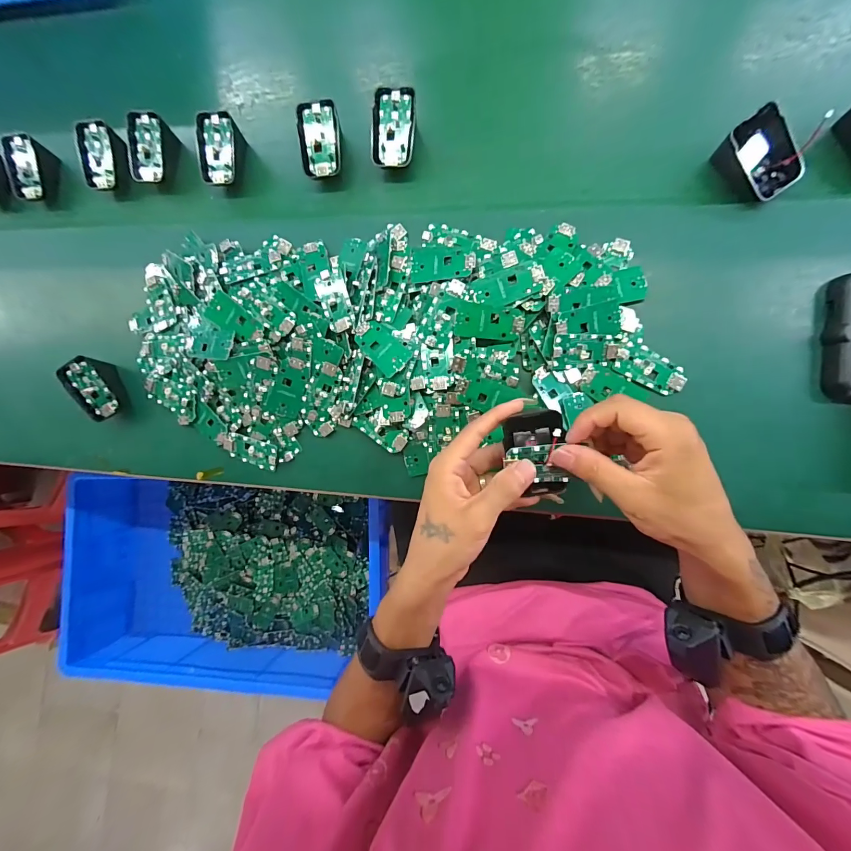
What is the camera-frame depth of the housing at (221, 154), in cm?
42.6
